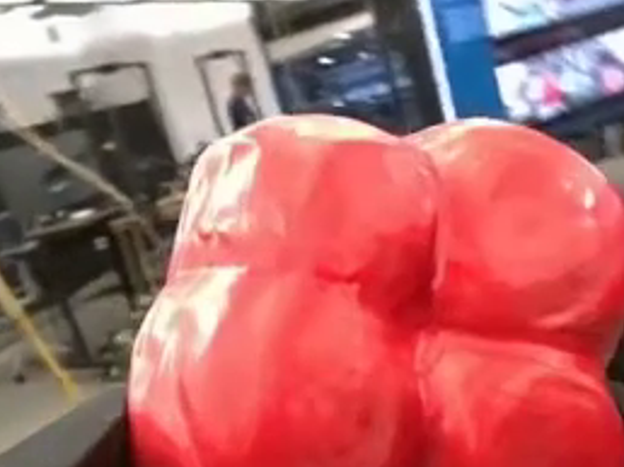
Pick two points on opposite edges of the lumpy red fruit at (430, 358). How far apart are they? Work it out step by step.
Real size ≈ 5.6 cm
Opposite edges: (136, 341), (602, 368)
Size in the image = √((602 − 136)² + (368 − 341)²) = 467 px
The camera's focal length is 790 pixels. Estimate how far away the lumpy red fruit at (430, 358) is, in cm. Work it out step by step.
Distance from the camera = focal length × real size ÷ size in the image = 790 × 5.6 ÷ 467 = 9.5 cm
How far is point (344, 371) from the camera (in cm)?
8.7
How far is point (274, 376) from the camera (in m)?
0.085
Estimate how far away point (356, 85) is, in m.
5.388
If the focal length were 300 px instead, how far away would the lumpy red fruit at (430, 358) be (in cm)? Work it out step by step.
Distance from the camera = focal length × real size ÷ size in the image = 300 × 5.6 ÷ 467 = 3.6 cm
